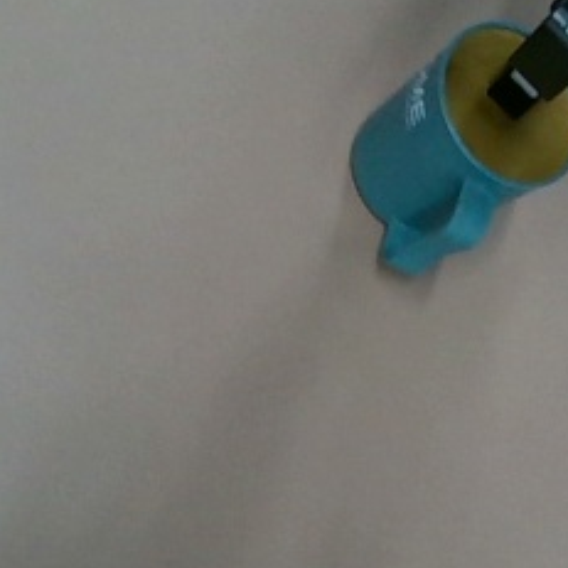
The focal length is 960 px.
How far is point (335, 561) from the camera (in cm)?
44.3
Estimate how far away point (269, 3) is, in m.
0.501
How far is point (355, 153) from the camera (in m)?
0.496
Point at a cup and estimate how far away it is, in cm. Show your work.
Pixel: (438, 158)
Edge pixels: (403, 90), (502, 203)
Apparent size = √((502 − 403)² + (203 − 90)²) = 150 px
Real size ≈ 7.2 cm
Distance from the camera = focal length × real size ÷ apparent size = 960 × 7.2 ÷ 150 = 46.1 cm
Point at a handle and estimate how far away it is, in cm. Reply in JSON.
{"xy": [411, 249], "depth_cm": 46.7}
